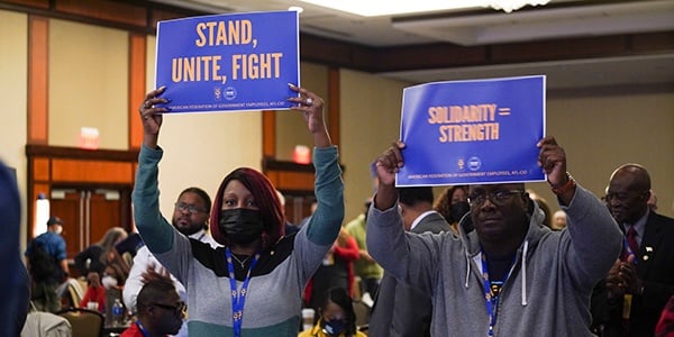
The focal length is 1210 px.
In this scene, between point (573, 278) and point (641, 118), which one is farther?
point (641, 118)

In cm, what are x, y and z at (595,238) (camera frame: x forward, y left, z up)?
(343, -73, -20)

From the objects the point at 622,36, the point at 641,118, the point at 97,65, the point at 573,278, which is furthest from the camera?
the point at 641,118

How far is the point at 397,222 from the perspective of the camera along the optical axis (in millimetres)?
3662

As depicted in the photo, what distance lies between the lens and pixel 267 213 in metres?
3.91

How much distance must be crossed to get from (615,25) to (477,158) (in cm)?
1404

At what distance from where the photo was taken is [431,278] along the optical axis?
3.76 meters

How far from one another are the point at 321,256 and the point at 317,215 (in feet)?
0.45

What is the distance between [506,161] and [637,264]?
2.30m

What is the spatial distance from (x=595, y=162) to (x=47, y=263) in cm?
1477

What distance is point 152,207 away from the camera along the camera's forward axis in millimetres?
3824

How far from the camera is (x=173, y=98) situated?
395 cm

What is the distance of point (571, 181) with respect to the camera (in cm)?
342

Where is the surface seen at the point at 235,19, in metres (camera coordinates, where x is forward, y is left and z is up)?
(3.97, 0.33, 0.49)

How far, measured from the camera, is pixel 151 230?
3.80 m

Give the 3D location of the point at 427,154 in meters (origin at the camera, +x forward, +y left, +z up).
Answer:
(3.75, -0.28, 0.04)

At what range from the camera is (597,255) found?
3.44 meters

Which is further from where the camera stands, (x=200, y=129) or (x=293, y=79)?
(x=200, y=129)

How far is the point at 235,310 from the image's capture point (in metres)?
3.71

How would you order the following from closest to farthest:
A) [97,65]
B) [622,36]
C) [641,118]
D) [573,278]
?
[573,278]
[97,65]
[622,36]
[641,118]

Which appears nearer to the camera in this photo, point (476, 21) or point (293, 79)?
point (293, 79)

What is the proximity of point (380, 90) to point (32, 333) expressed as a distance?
15140 mm

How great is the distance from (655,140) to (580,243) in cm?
1874
